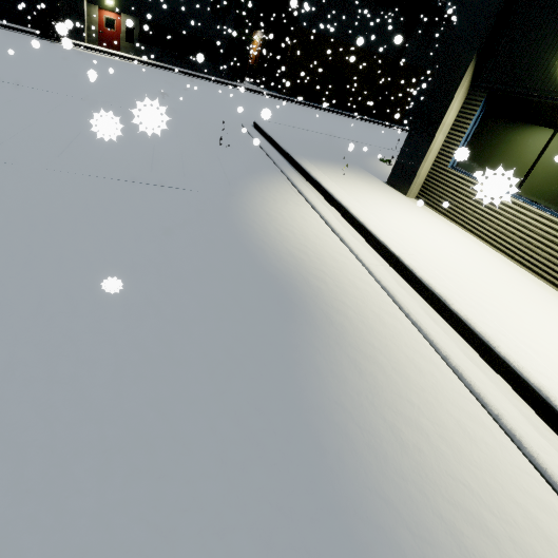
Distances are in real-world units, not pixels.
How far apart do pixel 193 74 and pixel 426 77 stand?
866 inches

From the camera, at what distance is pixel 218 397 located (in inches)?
92.0

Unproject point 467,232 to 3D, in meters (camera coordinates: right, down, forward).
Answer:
(3.58, -0.89, 6.65)

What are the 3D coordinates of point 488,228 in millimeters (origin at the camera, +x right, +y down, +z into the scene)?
(3739, -915, 6261)

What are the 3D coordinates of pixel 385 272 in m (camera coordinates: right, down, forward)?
(1.41, -0.09, 4.61)

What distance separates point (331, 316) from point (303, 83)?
3110 cm

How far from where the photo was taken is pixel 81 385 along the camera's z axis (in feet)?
6.94

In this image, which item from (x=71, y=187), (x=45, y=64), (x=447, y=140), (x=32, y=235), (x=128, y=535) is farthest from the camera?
(x=45, y=64)

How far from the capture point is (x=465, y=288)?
14.4ft

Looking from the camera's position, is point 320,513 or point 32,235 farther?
point 32,235

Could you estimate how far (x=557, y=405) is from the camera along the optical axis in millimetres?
2883

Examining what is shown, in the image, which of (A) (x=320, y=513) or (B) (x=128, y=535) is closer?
(B) (x=128, y=535)

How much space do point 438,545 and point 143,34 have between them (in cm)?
3143

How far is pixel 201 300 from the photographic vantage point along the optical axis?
3.17 meters

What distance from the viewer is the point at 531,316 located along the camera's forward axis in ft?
13.8

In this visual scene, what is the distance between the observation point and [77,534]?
1.52 meters

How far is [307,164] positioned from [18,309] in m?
6.79

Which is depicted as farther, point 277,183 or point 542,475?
point 277,183

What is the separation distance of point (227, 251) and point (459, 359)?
2.69m

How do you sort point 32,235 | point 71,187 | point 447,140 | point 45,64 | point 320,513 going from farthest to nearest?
point 45,64 → point 447,140 → point 71,187 → point 32,235 → point 320,513

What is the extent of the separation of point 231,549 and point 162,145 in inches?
292

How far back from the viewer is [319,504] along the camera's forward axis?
6.41ft

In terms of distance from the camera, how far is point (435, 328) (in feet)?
12.3
